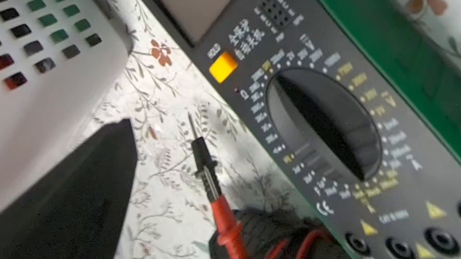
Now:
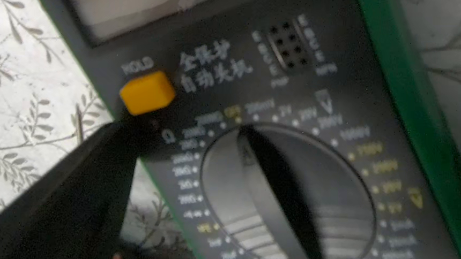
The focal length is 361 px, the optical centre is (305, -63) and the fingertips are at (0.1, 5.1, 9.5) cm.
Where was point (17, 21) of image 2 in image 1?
[154, 76]
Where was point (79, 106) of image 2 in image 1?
[196, 120]
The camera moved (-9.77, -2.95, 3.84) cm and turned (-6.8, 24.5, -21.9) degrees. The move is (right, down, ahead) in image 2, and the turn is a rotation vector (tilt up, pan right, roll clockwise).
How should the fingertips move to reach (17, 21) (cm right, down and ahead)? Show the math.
In image 1: (154, 76)
Lens distortion: small
Without the rotation = (154, 76) rotated by (6.8, -24.5, 21.9) degrees = (-126, -52)
Parallax in x = -126 - 17 = -143 px
Pixels from centre = -126 - 305 = -431 px
Depth = (focal length * move right - pixels from centre * move ahead) / parallax = (361 * (-9.77) - (-431) * 3.84) / (-143) = (-3526.97 - (-1655.04)) / (-143) = -1871.93 / (-143) = 13.1 cm
Right of the camera ~ -10.4 cm
Down from the camera ~ 2.8 cm
From the fingertips = (right, down, depth) - fingertips = (-10.4, 2.8, 13.1) - (0.1, 5.1, 9.5) = (-10.5, -2.3, 3.6) cm
Would closing now pinch that exact spot? no
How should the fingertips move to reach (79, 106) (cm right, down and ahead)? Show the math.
In image 1: (196, 120)
Lens distortion: small
Without the rotation = (196, 120) rotated by (6.8, -24.5, 21.9) degrees = (-73, 17)
Parallax in x = -73 - 79 = -152 px
Pixels from centre = -73 - 305 = -378 px
Depth = (focal length * move right - pixels from centre * move ahead) / parallax = (361 * (-9.77) - (-378) * 3.84) / (-152) = (-3526.97 - (-1451.52)) / (-152) = -2075.45 / (-152) = 13.7 cm
Right of the camera ~ -8.6 cm
Down from the camera ~ 6.0 cm
From the fingertips = (right, down, depth) - fingertips = (-8.6, 6.0, 13.7) - (0.1, 5.1, 9.5) = (-8.7, 0.9, 4.2) cm
Would closing now pinch that exact spot? no
